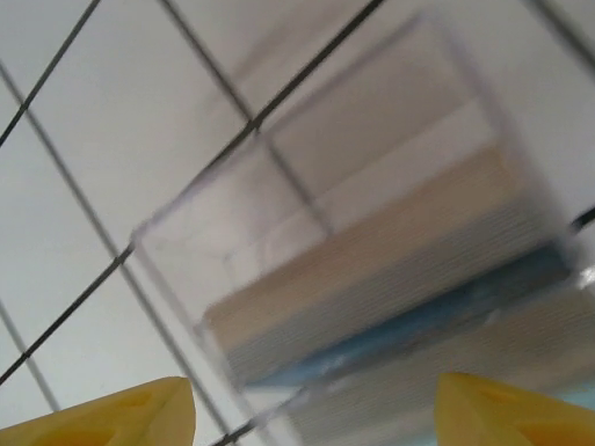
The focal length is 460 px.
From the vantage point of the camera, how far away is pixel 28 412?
0.889ft

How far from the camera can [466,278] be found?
95 millimetres

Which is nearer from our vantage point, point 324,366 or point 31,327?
point 324,366

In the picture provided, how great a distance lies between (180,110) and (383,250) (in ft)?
0.44

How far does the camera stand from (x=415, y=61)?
15.7cm

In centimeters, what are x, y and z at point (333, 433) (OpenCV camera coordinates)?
(1.0, 5.7, 12.3)

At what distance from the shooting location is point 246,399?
0.663ft

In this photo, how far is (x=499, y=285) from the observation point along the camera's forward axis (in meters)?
0.10

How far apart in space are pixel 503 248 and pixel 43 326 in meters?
0.25

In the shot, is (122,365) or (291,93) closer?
(291,93)

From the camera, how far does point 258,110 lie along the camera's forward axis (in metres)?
0.18

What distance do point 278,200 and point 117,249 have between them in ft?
0.31

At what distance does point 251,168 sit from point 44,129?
12.6cm

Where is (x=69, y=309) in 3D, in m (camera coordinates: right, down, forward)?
(-0.123, 0.047, 0.246)

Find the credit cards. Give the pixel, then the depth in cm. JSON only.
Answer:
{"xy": [420, 295], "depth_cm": 9.8}

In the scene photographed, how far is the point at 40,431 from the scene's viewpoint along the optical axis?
0.07m

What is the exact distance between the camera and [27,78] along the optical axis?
0.24m

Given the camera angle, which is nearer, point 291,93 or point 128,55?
point 291,93
